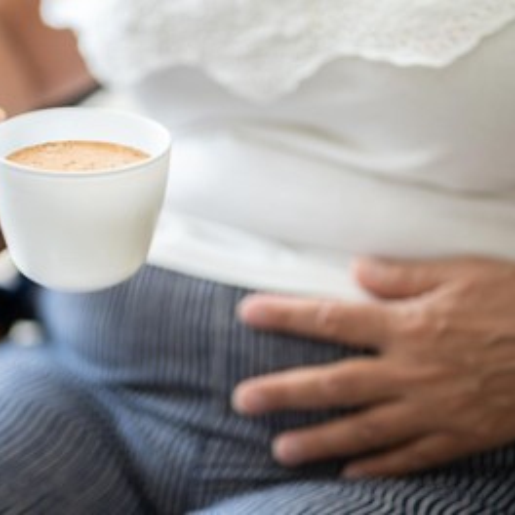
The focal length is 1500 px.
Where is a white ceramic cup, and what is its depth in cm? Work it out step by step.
Position in the image: (79, 201)
Edges: (75, 289), (80, 108)
Apparent size = √((80 − 75)² + (289 − 108)²) = 181 px
Actual size ≈ 8.0 cm
Depth = focal length × actual size / apparent size = 1500 × 8.0 / 181 = 66.3 cm
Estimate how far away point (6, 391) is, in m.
0.851
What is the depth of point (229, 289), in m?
0.830
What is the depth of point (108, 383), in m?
0.876
